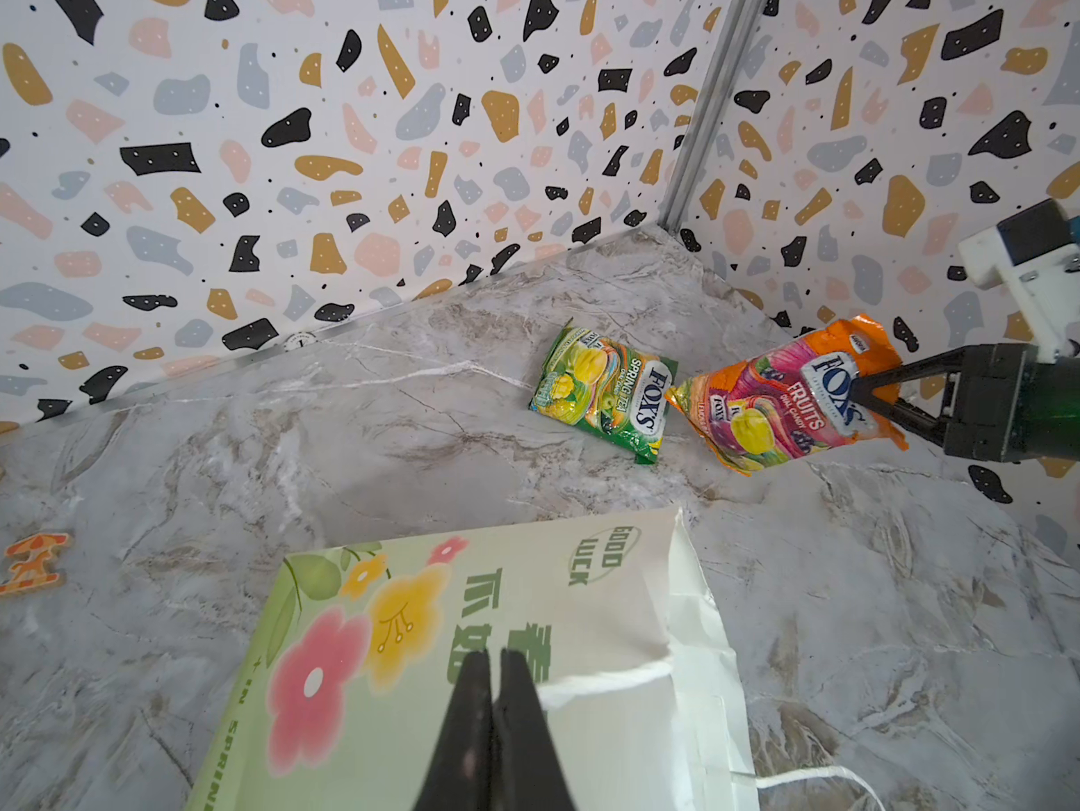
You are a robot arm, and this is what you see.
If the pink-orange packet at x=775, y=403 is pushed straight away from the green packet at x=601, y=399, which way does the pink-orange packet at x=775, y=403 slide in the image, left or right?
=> right
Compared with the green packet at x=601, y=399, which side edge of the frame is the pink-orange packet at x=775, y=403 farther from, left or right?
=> left
